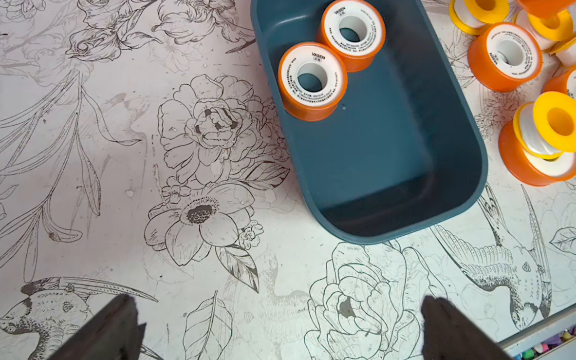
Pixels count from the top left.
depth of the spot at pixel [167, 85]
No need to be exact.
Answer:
13 inches
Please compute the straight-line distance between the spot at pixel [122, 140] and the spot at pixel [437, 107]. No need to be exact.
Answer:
12 inches
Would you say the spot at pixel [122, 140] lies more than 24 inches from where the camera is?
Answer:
no
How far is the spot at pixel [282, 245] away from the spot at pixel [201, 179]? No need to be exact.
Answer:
4 inches
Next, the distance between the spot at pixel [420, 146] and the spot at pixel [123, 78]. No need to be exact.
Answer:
12 inches
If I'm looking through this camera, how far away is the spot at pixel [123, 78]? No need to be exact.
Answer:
13 inches
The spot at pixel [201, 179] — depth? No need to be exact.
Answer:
12 inches
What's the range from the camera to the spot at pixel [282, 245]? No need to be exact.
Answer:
12 inches
